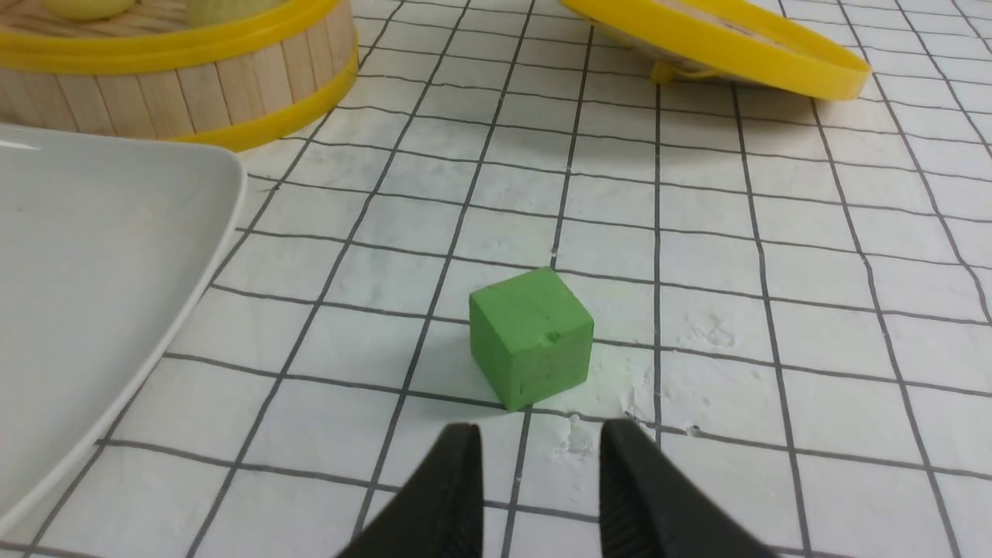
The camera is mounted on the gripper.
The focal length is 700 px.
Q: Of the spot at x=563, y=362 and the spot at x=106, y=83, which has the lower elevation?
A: the spot at x=563, y=362
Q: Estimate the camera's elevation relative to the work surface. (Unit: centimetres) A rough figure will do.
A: 21 cm
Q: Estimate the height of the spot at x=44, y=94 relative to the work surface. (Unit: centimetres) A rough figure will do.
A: 4 cm
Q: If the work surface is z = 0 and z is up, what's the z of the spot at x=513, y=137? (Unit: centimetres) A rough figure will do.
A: 0 cm
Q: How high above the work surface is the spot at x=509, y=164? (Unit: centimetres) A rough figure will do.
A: 0 cm
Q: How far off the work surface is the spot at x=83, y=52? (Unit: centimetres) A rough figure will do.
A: 6 cm
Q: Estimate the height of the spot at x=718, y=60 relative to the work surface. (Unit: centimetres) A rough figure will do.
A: 6 cm
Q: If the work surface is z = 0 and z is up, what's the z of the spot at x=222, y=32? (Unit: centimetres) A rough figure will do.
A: 6 cm
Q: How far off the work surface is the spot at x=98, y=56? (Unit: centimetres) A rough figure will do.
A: 6 cm
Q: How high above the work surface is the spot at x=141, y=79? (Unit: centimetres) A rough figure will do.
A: 5 cm
